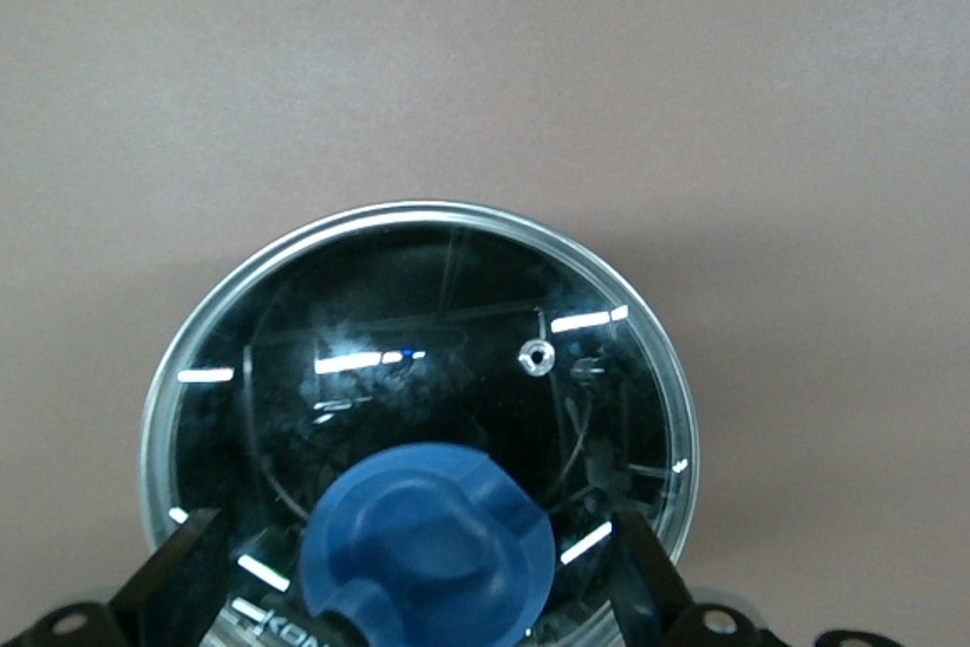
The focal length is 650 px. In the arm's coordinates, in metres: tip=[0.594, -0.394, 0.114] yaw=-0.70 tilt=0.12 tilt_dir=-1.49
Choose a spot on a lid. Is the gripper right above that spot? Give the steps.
Lid: at (411, 322)
Spot straight below the gripper: (421, 524)
Offset right in the picture ≈ -0.001 m
Offset up in the picture ≈ 0.043 m
Picture right, in the arm's axes = (cos(yaw), sin(yaw)) = (cos(-0.70), sin(-0.70)) = (0.765, -0.644)
Picture up, in the arm's axes = (-sin(yaw), cos(yaw)) = (0.644, 0.765)
Move = offset right * picture right + offset up * picture up = -0.001 * (0.765, -0.644) + 0.043 * (0.644, 0.765) = (0.027, 0.034) m
Goal = tip + move = (0.594, -0.394) + (0.027, 0.034) = (0.621, -0.360) m
Distance to move = sqrt(0.027^2 + 0.034^2) = 0.043 m
Lined up (within 0.02 m)? 0.043 >= 0.02, so no
